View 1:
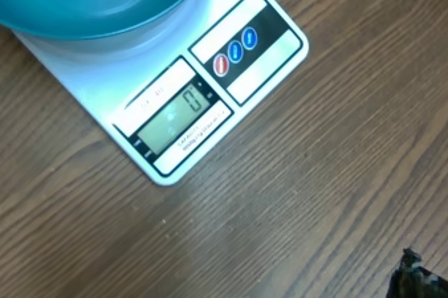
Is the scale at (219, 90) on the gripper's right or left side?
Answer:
right
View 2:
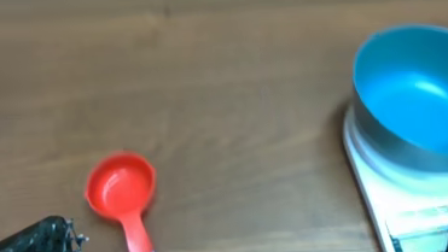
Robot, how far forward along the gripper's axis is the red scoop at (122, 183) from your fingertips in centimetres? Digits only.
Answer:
24.2
